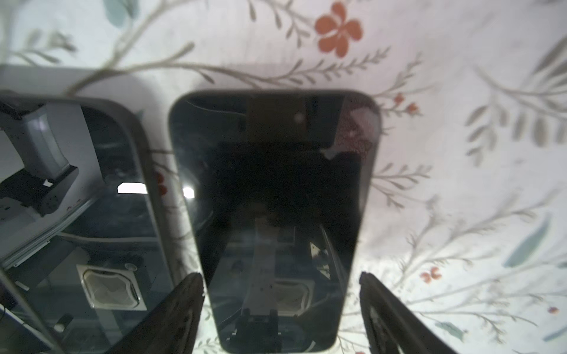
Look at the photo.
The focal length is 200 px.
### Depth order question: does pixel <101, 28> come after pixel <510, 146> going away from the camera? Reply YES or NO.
NO

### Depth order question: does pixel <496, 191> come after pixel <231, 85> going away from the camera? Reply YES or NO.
YES

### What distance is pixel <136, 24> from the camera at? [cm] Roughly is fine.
Close to 6 cm.

